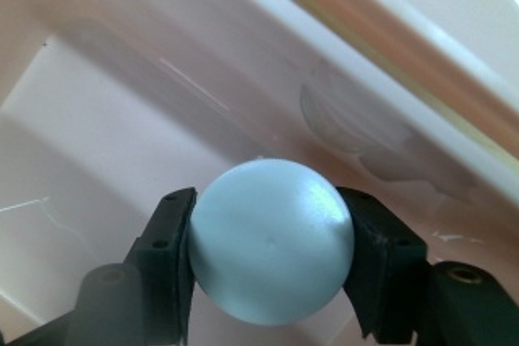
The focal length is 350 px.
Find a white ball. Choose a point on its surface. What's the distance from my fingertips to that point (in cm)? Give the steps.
Where the fingertips would meet: at (260, 215), depth ≈ 11.2 cm
White ball: at (270, 229), depth ≈ 8.3 cm
Ahead = object depth - fingertip depth = 8.3 - 11.2 = -2.9 cm
Right of the fingertips ≈ 0.0 cm
Down from the fingertips ≈ 0.2 cm
Total distance = √(ahead² + right² + down²) = √((-2.9)² + 0.0² + 0.2²) = 2.9 cm
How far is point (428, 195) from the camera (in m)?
0.173
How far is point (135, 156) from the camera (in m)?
0.173
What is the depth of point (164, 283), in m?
0.074
